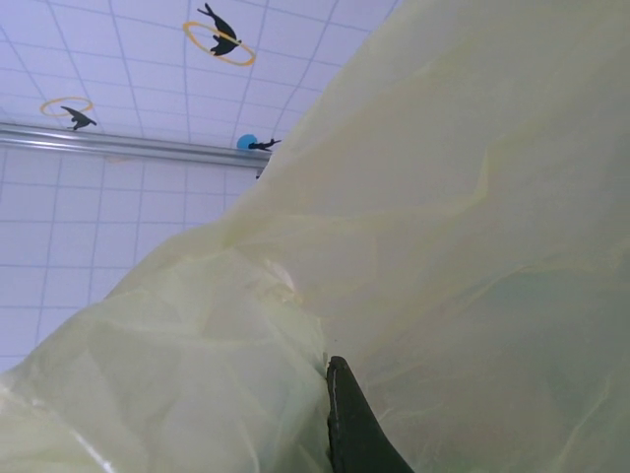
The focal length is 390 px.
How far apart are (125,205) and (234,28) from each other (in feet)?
1.456

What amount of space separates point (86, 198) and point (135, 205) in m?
0.091

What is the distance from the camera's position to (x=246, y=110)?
0.703m

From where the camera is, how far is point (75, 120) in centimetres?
71.2

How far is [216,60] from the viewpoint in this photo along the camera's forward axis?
568mm

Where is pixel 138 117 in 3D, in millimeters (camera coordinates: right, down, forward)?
(-336, -222, 711)

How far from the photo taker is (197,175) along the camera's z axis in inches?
32.84

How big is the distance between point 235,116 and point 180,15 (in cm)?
24.3

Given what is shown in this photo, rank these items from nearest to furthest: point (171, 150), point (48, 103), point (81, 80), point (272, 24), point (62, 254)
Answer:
point (272, 24) < point (81, 80) < point (48, 103) < point (62, 254) < point (171, 150)

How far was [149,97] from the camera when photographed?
2.138ft

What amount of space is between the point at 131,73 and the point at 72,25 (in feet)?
0.338

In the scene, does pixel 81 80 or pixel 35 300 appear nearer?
pixel 81 80

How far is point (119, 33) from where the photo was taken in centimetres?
51.0

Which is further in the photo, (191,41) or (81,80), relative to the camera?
(81,80)

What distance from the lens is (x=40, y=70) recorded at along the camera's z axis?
1.891 ft

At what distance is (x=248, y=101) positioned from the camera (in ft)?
2.214

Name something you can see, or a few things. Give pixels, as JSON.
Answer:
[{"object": "plastic bag", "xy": [444, 246]}]

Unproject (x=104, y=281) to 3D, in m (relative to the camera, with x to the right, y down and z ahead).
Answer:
(-0.413, 0.085, 0.738)
